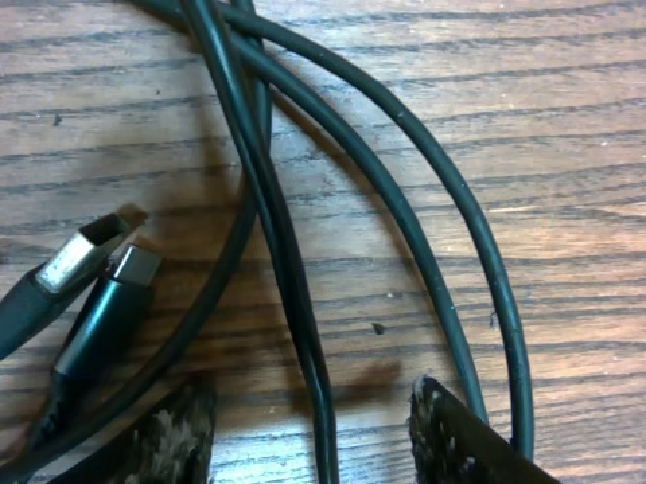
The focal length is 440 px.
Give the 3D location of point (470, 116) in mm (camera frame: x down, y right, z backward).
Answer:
(-30, 35, -103)

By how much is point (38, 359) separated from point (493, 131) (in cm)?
11.3

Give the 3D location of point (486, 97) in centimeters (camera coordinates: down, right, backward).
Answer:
(-3.4, 3.9, -10.3)

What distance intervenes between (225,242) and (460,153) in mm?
58

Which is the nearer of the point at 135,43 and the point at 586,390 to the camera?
the point at 135,43

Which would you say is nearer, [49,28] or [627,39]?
[49,28]

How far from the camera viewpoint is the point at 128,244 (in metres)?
0.088

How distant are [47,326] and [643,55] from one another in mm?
153

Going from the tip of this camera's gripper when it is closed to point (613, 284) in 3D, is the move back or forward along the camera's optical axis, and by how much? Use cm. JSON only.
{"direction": "forward", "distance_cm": 2.1}

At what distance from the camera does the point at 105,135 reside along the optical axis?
3.44 inches

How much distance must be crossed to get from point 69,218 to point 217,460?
0.203 ft

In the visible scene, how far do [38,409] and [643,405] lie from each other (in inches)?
6.04

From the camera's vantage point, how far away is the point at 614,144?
0.112 metres

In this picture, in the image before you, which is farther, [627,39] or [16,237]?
[627,39]

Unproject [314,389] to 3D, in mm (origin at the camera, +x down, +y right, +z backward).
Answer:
(34, -2, -100)

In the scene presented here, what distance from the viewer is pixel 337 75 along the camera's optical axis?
94mm

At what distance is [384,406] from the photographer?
0.347 feet

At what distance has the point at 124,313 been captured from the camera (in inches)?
3.41

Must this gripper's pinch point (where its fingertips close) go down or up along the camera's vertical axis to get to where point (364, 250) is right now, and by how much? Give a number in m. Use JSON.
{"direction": "up", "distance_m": 0.032}

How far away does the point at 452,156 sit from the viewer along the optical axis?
0.103 m

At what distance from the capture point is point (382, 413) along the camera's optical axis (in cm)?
10.6

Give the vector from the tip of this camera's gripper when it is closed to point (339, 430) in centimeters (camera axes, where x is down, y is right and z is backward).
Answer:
(1.1, 0.6, -0.9)

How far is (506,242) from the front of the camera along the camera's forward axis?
4.26 inches

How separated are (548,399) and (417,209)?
64 mm

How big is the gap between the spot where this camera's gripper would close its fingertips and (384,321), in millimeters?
24
